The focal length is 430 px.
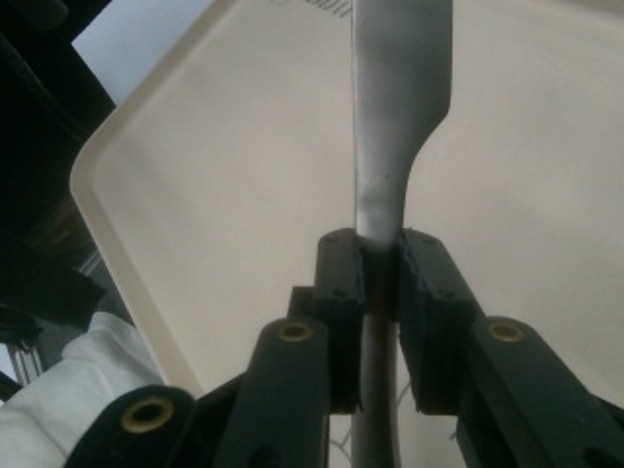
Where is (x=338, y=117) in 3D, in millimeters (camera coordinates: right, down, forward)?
(15, -63, 231)

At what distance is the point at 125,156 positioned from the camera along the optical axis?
12.32 inches

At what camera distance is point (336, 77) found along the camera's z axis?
242 millimetres

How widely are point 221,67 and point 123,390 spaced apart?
228 mm

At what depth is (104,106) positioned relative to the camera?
1.200ft

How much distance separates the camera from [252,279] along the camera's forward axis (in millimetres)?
219

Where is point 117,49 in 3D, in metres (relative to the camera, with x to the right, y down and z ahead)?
(-0.169, -0.162, 0.381)

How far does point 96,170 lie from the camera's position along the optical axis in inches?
12.72

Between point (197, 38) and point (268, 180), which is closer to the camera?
point (268, 180)

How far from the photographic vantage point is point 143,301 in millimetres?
244

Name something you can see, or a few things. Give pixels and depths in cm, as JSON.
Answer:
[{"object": "tray", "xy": [609, 195], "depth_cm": 15.2}, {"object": "knife", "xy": [400, 96], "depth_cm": 7.9}]

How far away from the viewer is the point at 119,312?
34.0cm

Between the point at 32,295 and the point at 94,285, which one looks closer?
the point at 32,295

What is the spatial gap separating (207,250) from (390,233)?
17.4 cm

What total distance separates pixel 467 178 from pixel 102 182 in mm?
256

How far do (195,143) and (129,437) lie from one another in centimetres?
25.1

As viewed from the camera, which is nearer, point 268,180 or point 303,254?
point 303,254

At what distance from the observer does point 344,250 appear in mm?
82
